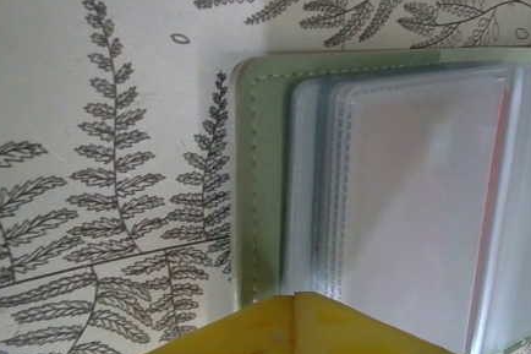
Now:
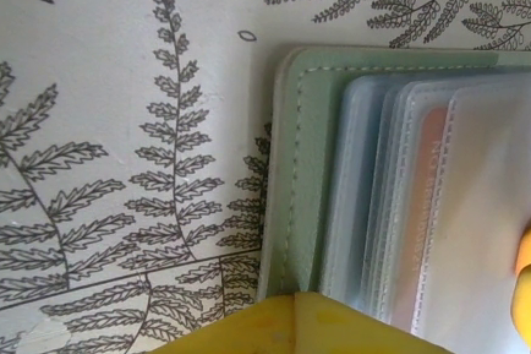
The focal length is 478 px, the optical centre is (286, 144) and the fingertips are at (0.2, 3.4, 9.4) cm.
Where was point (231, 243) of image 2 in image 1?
[176, 235]
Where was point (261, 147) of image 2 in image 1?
[200, 143]
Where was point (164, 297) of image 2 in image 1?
[111, 288]
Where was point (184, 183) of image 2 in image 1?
[125, 178]
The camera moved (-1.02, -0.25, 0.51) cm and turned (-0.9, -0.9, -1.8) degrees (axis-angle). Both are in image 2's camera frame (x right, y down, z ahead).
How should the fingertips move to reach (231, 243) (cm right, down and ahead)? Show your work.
In image 1: (176, 235)
Lens distortion: small
Without the rotation = (176, 235) rotated by (0.9, 0.9, 1.8) degrees = (182, 224)
Parallax in x = 182 - 231 = -49 px
Pixels from centre = 182 - 286 = -104 px
Depth = (focal length * move right - pixels from centre * move ahead) / parallax = (478 * (-1.02) - (-104) * 0.51) / (-49) = (-487.56 - (-53.04)) / (-49) = -434.52 / (-49) = 8.9 cm
Right of the camera = (x - centre x) * depth / focal length = (231 - 286) * 8.9 / 478 = -1.0 cm
Down from the camera = (y - centre y) * depth / focal length = (243 - 144) * 8.9 / 478 = 1.8 cm
From the fingertips = (right, down, depth) - fingertips = (-1.0, 1.8, 8.9) - (0.2, 3.4, 9.4) = (-1.2, -1.6, -0.5) cm
Between the fingers? maybe
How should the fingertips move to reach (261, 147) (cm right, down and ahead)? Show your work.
In image 1: (200, 143)
Lens distortion: small
Without the rotation = (200, 143) rotated by (0.9, 0.9, 1.8) degrees = (208, 133)
Parallax in x = 208 - 261 = -53 px
Pixels from centre = 208 - 286 = -78 px
Depth = (focal length * move right - pixels from centre * move ahead) / parallax = (478 * (-1.02) - (-78) * 0.51) / (-53) = (-487.56 - (-39.78)) / (-53) = -447.78 / (-53) = 8.4 cm
Right of the camera = (x - centre x) * depth / focal length = (261 - 286) * 8.4 / 478 = -0.4 cm
Down from the camera = (y - centre y) * depth / focal length = (147 - 144) * 8.4 / 478 = 0.1 cm
From the fingertips = (right, down, depth) - fingertips = (-0.4, 0.1, 8.4) - (0.2, 3.4, 9.4) = (-0.6, -3.3, -1.0) cm
Between the fingers? no
